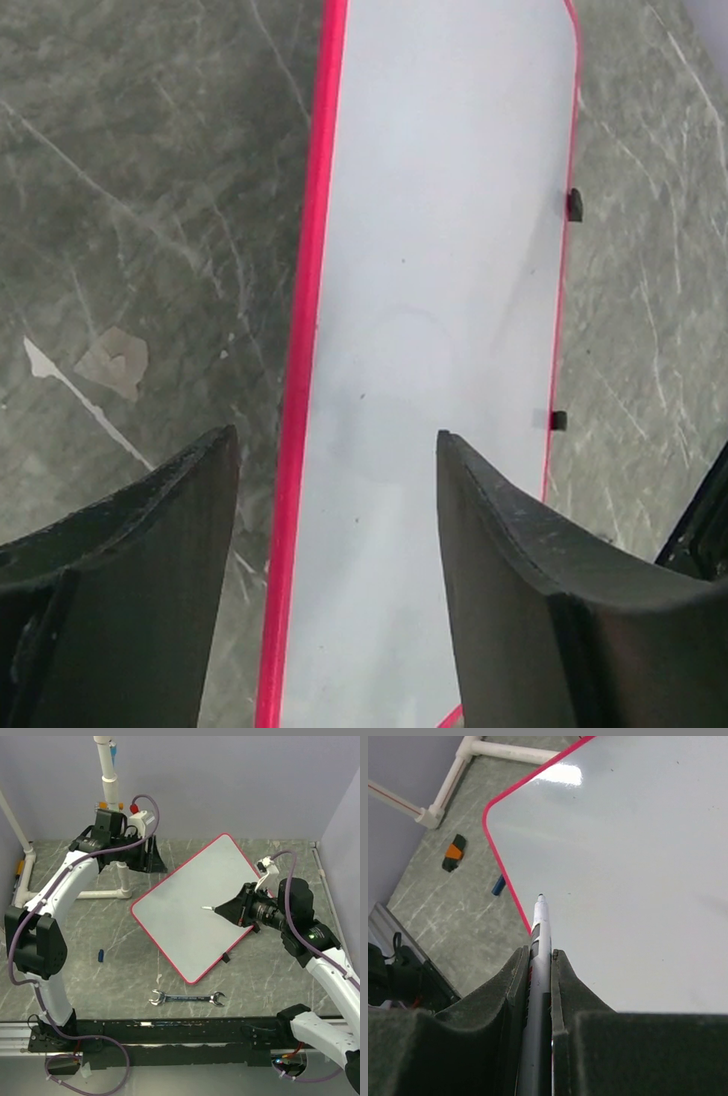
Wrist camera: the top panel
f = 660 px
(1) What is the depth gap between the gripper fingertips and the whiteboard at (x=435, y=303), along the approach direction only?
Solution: Estimated 10.7 centimetres.
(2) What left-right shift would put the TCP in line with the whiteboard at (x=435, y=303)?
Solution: Just about 3.4 centimetres to the right.
